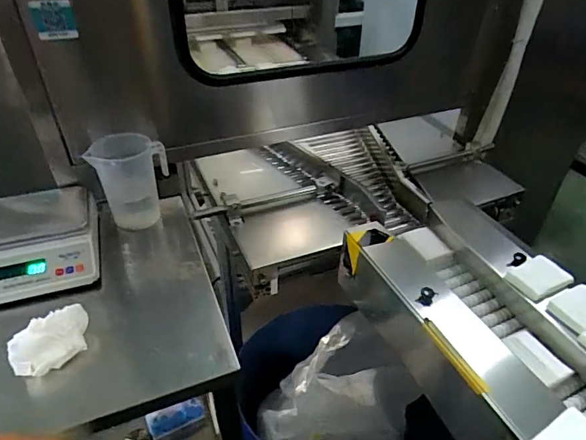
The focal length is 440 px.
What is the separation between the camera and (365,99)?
118.0cm

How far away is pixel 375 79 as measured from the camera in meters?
1.10

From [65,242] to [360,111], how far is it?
0.81 metres

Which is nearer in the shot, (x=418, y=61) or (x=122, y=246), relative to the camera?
(x=122, y=246)

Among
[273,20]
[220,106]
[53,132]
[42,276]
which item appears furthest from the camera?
[273,20]

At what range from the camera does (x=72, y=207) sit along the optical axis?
0.94m

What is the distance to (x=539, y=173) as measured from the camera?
1.70 meters

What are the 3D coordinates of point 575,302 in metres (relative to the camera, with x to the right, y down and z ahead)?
(0.498, 0.145, 0.756)

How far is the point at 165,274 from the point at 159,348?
17.5 cm

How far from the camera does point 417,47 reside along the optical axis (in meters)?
1.04

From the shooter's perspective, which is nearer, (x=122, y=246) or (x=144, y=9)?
(x=122, y=246)

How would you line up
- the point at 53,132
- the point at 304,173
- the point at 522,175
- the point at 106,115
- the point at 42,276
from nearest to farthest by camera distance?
the point at 42,276, the point at 53,132, the point at 304,173, the point at 106,115, the point at 522,175

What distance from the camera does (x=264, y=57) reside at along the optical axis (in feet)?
6.83

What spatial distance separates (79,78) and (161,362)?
3.244 feet

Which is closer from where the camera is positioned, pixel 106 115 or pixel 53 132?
pixel 53 132

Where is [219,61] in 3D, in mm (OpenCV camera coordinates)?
(-295, -639, 1806)

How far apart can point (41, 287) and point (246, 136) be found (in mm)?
516

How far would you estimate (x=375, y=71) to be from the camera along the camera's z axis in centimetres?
106.4

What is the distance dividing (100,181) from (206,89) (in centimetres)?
29.6

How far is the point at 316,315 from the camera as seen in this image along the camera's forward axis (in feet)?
4.47

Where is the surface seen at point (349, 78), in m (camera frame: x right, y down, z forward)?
(0.141, -0.347, 1.086)

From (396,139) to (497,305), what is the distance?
59.4 cm

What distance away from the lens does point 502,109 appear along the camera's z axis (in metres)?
1.13
